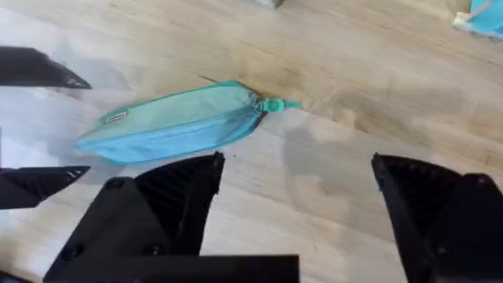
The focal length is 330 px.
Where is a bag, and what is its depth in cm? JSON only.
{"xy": [174, 123], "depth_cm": 39.8}
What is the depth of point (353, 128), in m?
0.474
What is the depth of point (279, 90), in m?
0.476
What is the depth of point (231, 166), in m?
0.486
